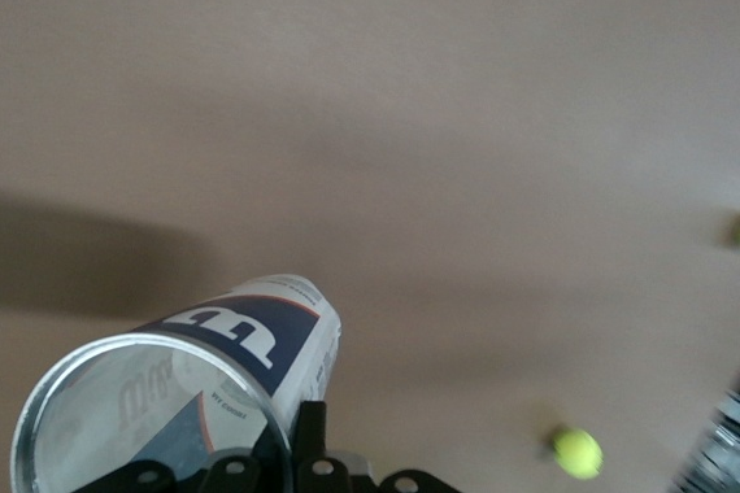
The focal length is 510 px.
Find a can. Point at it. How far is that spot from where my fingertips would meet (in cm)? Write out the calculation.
Where the fingertips would meet: at (297, 450), depth ≈ 16.4 cm
Can: at (185, 389), depth ≈ 21.5 cm
Forward = object depth - fingertip depth = 21.5 - 16.4 = 5.1 cm
Right of the fingertips ≈ -5.1 cm
Down from the fingertips ≈ -0.6 cm
Total distance = √(forward² + right² + down²) = √(5.1² + (-5.1)² + (-0.6)²) = 7.2 cm
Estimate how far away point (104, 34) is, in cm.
30.6
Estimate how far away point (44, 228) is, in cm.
33.4
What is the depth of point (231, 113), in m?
0.360
